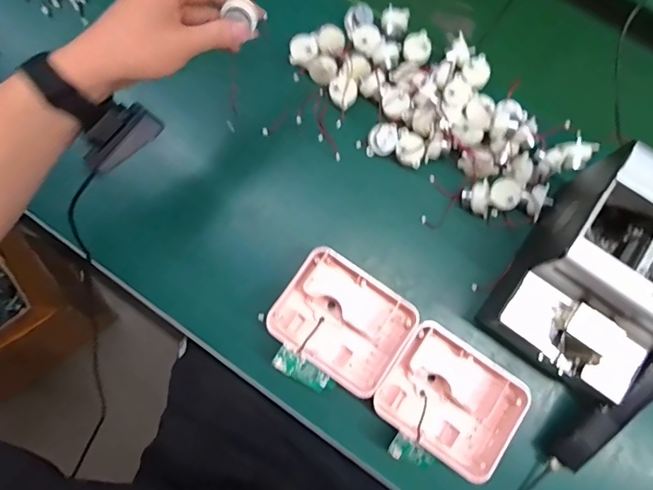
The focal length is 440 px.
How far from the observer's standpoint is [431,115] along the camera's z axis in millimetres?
468

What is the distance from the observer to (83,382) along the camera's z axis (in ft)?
3.683

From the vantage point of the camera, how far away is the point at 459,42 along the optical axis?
1.610 feet

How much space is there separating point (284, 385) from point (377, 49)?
1.388ft

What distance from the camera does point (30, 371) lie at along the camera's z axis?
1.069 m

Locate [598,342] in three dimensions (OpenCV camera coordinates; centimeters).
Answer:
(24.5, 8.8, 37.8)

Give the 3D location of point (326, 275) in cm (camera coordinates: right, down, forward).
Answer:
(0.1, 3.2, 47.6)

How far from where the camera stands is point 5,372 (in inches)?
40.95

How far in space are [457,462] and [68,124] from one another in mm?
454

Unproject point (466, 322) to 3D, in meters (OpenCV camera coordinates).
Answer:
(0.153, 0.084, 0.466)

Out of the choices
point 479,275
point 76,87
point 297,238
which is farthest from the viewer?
point 297,238

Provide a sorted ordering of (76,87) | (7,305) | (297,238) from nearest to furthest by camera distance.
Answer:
1. (76,87)
2. (297,238)
3. (7,305)

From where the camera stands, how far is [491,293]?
1.511 feet

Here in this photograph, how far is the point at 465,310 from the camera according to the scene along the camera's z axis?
18.37 inches

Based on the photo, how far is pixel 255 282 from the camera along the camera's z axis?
1.815 ft

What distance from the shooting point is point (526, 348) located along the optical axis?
39.4 cm

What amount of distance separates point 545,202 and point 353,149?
221 millimetres

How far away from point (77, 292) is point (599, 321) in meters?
1.121

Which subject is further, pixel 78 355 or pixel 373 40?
pixel 78 355

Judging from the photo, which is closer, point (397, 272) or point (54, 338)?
point (397, 272)

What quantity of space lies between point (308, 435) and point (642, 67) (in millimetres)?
810

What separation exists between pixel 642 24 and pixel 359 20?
550 millimetres

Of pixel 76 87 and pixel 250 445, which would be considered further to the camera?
pixel 250 445
